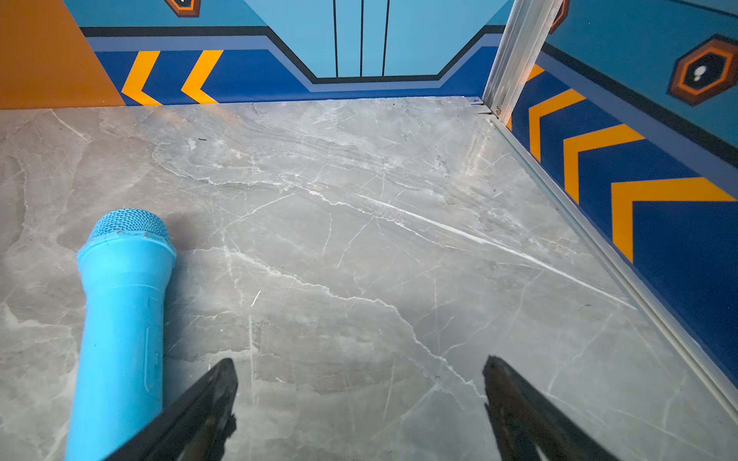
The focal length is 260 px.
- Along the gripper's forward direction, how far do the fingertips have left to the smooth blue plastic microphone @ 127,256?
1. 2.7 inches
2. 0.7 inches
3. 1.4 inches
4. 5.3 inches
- 1.
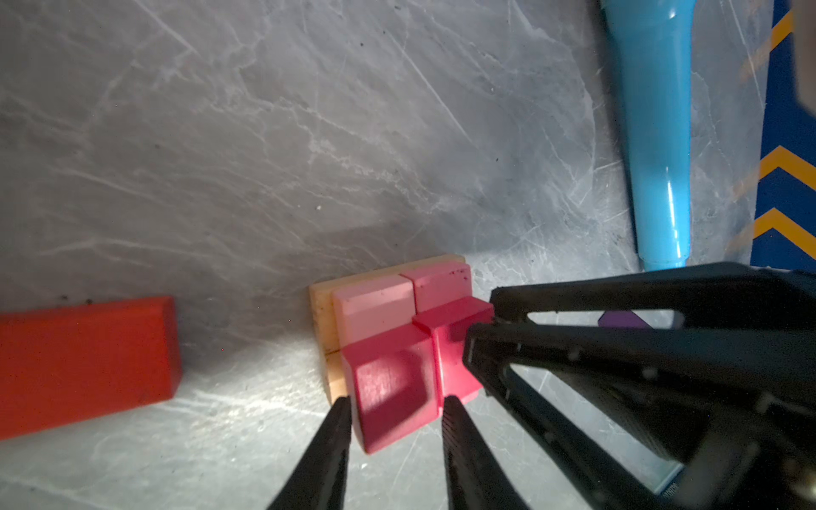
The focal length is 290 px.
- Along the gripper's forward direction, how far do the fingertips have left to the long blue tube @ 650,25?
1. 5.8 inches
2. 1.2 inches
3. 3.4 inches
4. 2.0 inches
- 1.
